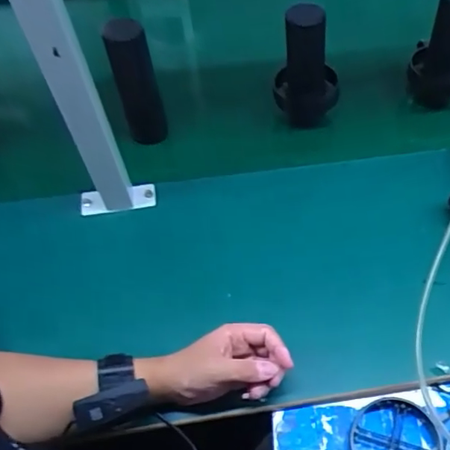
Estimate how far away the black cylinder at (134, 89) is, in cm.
72.1
